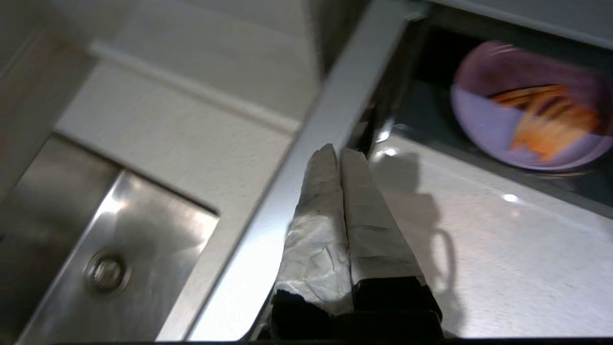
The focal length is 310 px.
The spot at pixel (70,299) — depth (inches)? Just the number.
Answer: 22.7
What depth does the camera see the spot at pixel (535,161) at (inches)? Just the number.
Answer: 15.8
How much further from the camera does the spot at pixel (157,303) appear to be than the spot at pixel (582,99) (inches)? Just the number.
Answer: 5.2
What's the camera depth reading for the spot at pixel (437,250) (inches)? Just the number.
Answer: 18.0
